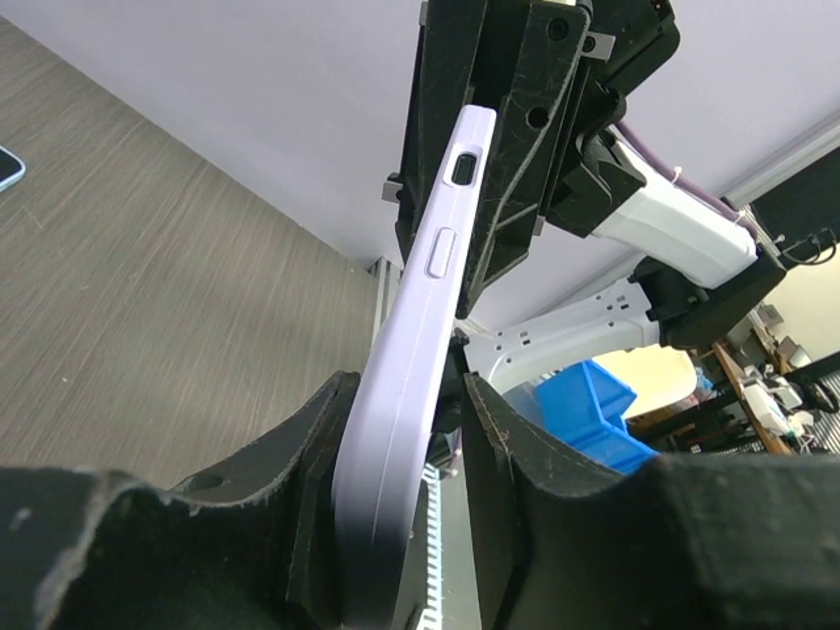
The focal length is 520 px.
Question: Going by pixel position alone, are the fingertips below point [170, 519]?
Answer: no

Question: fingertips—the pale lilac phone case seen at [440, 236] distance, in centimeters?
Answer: approx. 5.8cm

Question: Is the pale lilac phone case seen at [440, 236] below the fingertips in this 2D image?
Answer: no

